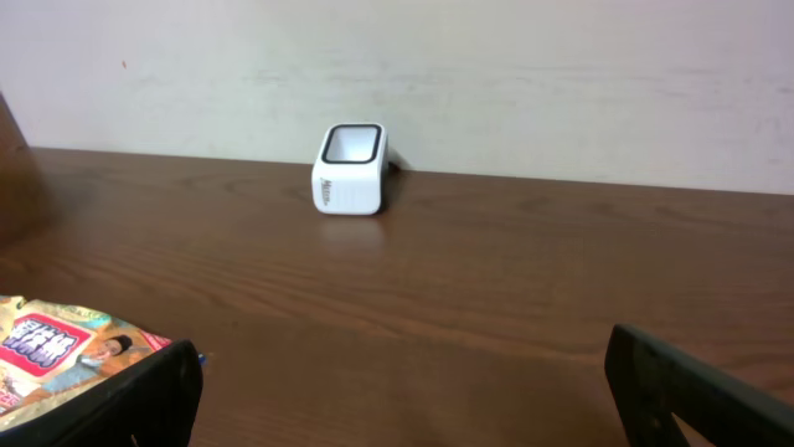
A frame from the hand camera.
the snack bag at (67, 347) ahead of fingertips along the gripper's axis - 155 mm.
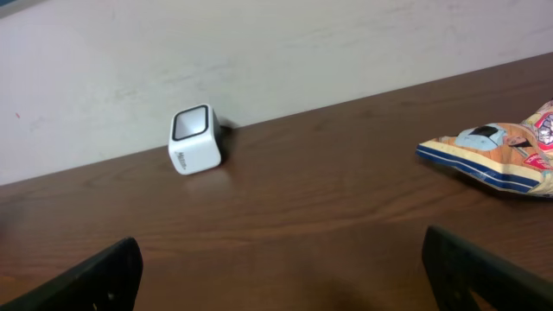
the packet ahead of fingertips along the gripper's axis - 176 mm.
